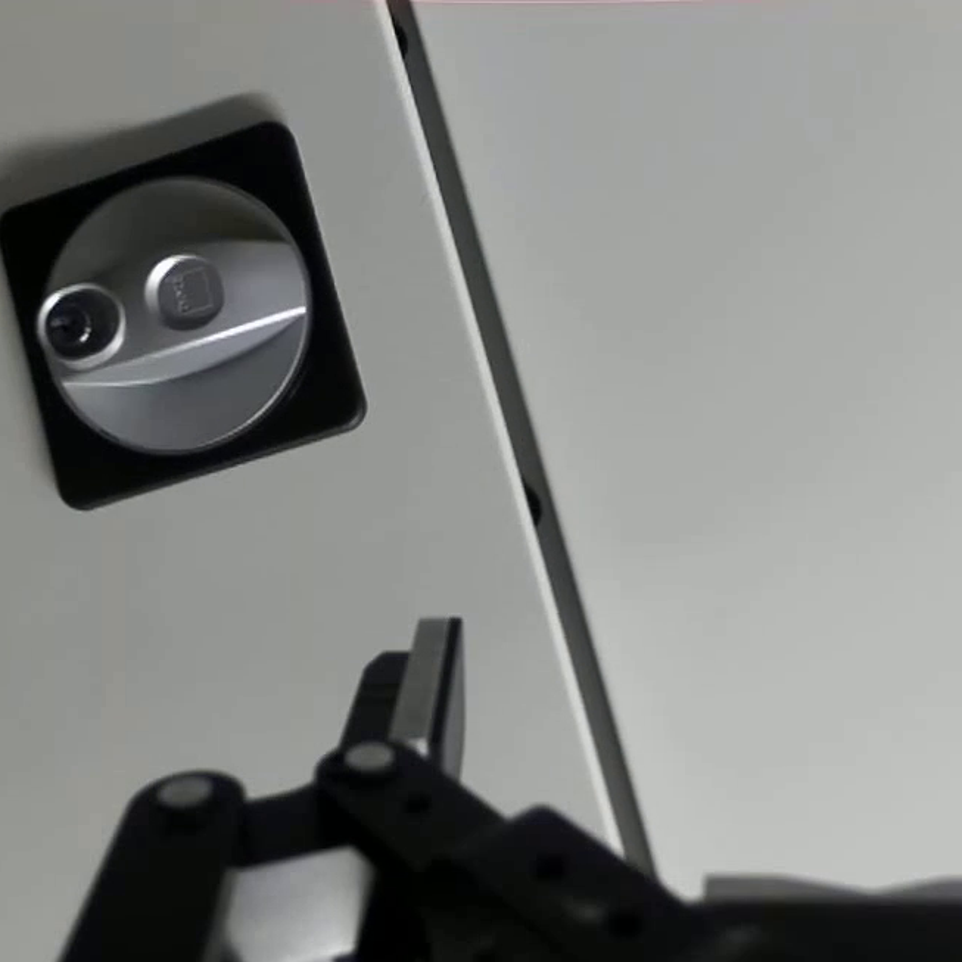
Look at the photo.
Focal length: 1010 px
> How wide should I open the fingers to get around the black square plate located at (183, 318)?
About 8.9 cm.
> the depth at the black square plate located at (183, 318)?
That's 26.7 cm.
